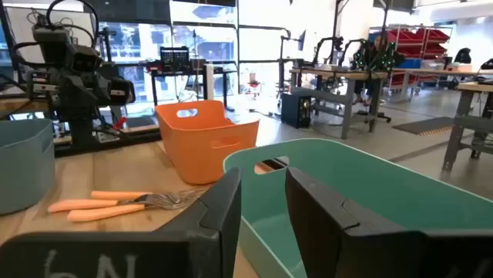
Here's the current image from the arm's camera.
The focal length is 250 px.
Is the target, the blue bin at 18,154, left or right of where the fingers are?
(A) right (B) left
B
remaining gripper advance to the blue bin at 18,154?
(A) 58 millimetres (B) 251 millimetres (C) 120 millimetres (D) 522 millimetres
B
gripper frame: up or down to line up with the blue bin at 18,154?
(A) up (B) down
B
